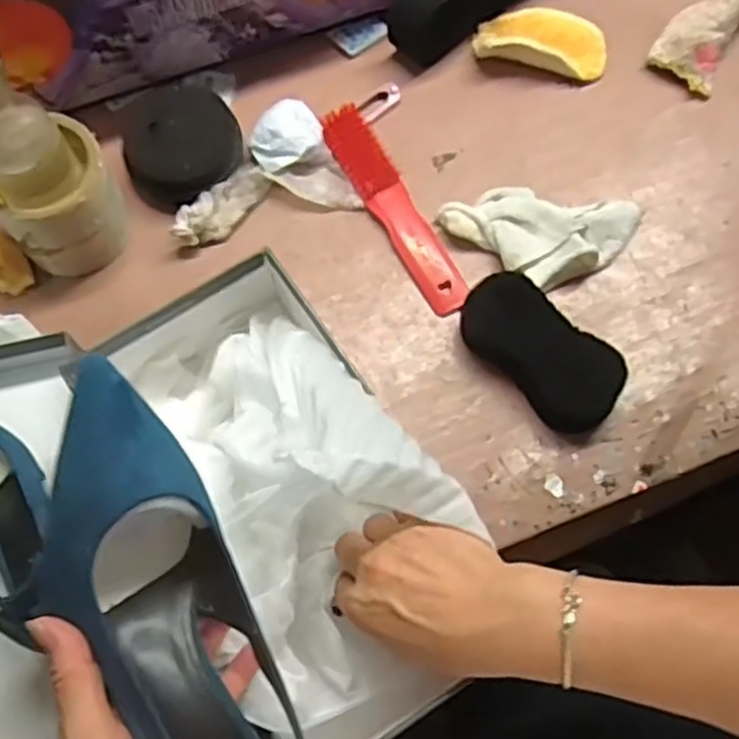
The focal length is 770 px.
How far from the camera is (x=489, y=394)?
570 mm

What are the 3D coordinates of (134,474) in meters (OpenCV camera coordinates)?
(-0.104, 0.047, 0.335)

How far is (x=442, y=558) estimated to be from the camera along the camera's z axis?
40.8 centimetres

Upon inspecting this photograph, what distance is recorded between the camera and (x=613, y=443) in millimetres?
554

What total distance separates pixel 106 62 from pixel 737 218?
50.9 centimetres

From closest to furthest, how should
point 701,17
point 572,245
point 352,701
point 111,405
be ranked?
point 111,405 < point 352,701 < point 572,245 < point 701,17

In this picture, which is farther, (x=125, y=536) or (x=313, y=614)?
(x=313, y=614)

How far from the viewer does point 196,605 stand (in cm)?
37.0

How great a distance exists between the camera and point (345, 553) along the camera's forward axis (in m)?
0.451

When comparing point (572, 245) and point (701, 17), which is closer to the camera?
point (572, 245)

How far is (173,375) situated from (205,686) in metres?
0.255

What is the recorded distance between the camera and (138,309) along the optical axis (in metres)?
0.599

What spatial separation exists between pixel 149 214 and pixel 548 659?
44.6 cm

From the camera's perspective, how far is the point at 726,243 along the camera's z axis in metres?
0.613

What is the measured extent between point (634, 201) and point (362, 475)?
14.48 inches

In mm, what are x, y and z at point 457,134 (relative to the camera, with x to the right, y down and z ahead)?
(72, -191, 651)

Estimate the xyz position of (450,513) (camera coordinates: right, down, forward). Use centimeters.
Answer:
(4.5, 8.0, 42.2)

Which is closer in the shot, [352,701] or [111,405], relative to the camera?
[111,405]

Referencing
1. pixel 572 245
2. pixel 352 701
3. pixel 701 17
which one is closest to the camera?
pixel 352 701

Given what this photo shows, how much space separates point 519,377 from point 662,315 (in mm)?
125

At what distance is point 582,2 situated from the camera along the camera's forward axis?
0.691 metres

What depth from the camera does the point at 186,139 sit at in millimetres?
595

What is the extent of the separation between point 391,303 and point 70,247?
24.2 cm
